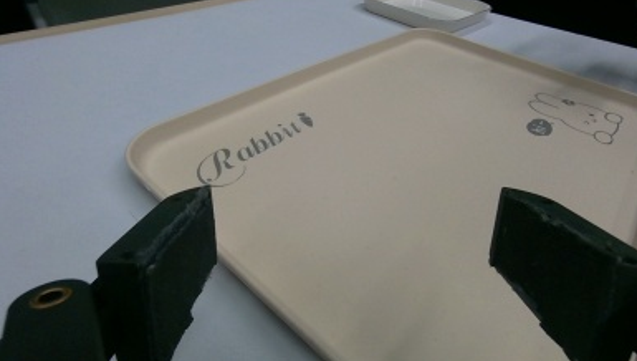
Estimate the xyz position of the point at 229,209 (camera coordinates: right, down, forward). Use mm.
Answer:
(-51, 16, 205)

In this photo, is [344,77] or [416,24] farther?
[416,24]

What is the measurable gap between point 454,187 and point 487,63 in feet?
0.74

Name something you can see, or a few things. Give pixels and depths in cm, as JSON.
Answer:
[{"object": "tray", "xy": [402, 184], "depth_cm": 23.0}]

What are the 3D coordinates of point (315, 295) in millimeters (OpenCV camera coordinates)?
(-1, 54, 168)

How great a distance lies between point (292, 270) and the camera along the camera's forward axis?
177 millimetres

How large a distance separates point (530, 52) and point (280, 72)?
0.31 meters

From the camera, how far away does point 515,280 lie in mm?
87

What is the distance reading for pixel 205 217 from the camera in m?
0.09

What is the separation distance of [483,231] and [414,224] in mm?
40

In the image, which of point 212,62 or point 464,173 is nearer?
point 464,173

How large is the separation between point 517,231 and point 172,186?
188 mm

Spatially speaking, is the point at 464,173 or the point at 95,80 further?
the point at 95,80

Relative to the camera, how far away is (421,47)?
16.11 inches

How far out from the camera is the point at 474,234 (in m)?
0.20

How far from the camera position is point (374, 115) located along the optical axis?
290 millimetres

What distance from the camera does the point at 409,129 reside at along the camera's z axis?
0.28 metres

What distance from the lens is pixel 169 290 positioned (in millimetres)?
73
